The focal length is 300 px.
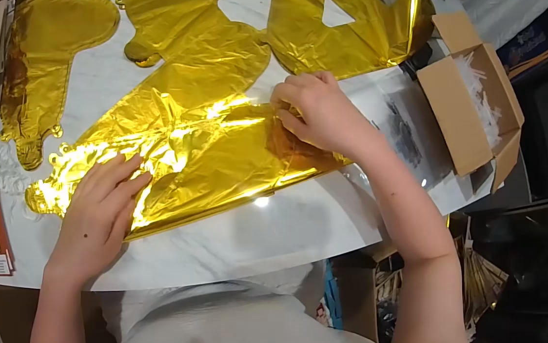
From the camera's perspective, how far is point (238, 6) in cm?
43.5

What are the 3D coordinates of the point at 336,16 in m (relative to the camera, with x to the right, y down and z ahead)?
(0.119, -0.279, 0.487)

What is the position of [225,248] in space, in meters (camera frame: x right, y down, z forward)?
(-0.060, 0.099, 0.373)

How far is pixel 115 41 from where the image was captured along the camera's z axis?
363 millimetres

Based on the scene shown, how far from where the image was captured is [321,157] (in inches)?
16.96

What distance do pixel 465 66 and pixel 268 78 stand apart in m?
0.42

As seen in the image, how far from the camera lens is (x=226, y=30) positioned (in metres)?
0.42

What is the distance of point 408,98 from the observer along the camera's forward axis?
1.639 ft

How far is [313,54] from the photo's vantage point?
18.04 inches

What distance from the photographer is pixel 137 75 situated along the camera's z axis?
37.0 centimetres

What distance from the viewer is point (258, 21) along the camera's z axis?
439mm

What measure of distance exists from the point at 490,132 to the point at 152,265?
2.153 ft

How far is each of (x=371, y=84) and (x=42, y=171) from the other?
1.725 ft

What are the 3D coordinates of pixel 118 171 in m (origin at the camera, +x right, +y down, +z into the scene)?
(-0.186, 0.006, 0.328)

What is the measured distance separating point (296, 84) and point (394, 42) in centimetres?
27.3

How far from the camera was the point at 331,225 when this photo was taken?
1.394ft

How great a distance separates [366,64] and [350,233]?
0.29 meters
